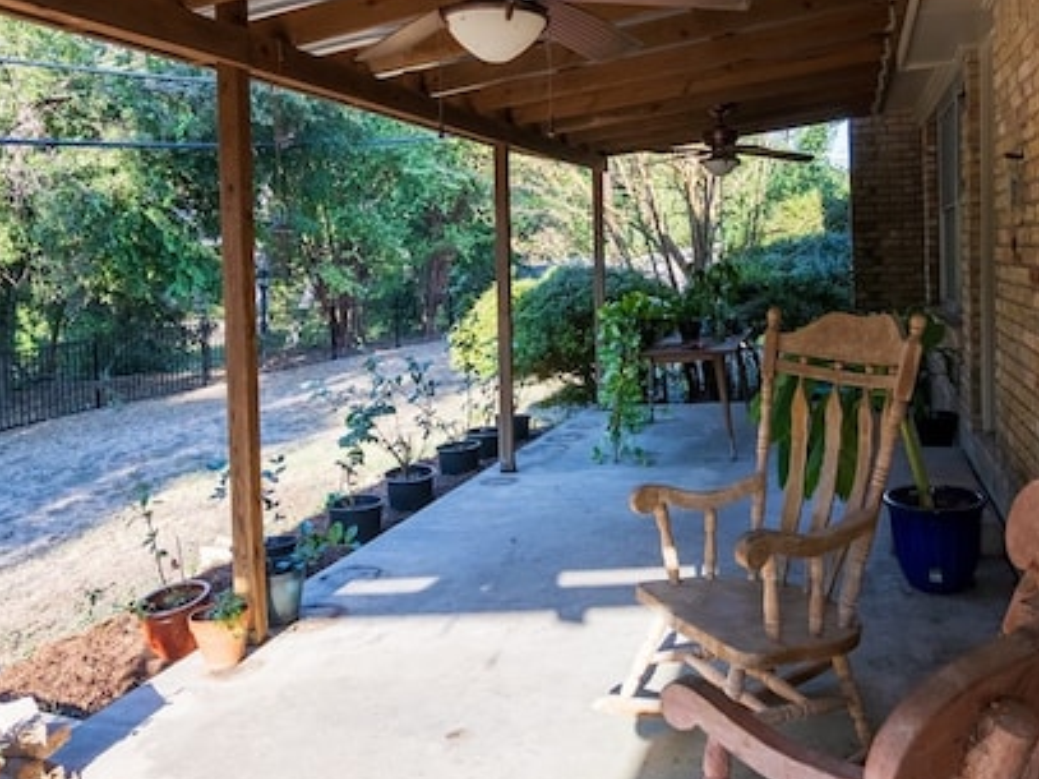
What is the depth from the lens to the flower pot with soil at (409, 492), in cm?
532.8
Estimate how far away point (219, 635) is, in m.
3.000
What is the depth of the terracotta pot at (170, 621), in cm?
325.6
